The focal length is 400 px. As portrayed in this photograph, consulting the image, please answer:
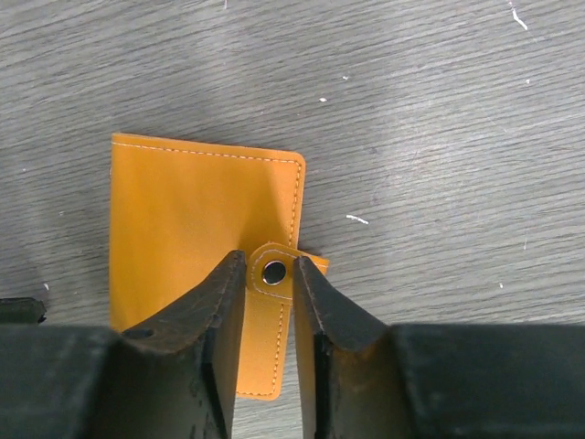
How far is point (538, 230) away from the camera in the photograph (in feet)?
0.555

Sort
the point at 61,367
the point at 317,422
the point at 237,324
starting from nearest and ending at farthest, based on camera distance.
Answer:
the point at 61,367 < the point at 317,422 < the point at 237,324

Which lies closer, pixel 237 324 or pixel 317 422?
pixel 317 422

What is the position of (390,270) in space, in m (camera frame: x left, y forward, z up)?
(-0.043, 0.174, -0.022)

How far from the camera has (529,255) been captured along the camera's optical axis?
0.172 metres

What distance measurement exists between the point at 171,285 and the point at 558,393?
0.147 m

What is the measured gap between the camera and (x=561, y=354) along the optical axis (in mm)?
34

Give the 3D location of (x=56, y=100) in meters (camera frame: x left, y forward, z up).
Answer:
(0.097, 0.157, 0.049)

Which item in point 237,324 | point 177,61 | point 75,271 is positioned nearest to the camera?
point 237,324

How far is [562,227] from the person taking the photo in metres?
0.169

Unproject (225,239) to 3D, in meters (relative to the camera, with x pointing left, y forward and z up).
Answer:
(0.027, 0.156, -0.008)

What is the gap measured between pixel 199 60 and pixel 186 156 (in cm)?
3.9

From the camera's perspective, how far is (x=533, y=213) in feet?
0.550

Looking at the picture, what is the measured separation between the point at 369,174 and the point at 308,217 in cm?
3.1

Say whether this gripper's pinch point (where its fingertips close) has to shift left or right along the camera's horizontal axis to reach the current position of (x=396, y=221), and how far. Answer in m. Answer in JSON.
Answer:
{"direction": "right", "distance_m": 0.053}

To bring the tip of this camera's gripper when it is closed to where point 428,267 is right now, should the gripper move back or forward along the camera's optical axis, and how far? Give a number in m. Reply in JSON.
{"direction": "forward", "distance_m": 0.024}

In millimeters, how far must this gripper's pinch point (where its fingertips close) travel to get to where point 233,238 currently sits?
18

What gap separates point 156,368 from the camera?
0.044 m

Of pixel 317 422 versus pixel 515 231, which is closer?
pixel 317 422

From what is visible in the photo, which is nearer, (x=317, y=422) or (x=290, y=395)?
(x=317, y=422)

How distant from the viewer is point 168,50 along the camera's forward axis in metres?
0.152

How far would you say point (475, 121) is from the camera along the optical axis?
0.521ft

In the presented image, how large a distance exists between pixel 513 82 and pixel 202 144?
0.401ft

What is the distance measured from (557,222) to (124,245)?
179 millimetres

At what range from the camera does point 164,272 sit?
158 millimetres

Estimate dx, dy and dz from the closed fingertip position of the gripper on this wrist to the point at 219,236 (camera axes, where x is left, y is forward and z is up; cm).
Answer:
(2.0, 0.6, 1.1)
